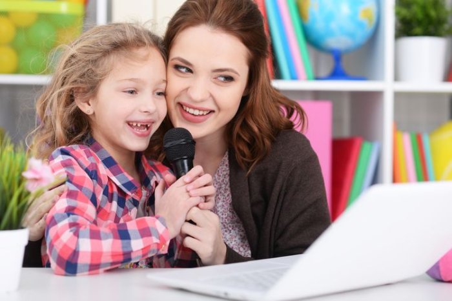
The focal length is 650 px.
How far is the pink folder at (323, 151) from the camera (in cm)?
224.4
